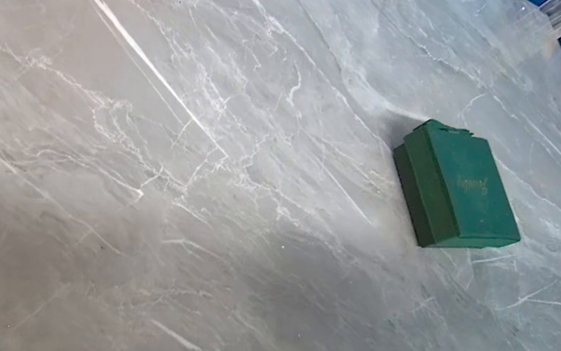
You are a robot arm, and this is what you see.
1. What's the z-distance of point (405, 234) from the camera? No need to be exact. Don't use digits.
fifteen inches
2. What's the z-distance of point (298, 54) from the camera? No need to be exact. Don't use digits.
sixteen inches
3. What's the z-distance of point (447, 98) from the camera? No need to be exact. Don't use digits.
twenty inches
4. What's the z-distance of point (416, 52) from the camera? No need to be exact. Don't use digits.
twenty inches
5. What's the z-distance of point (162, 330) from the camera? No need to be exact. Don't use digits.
nine inches
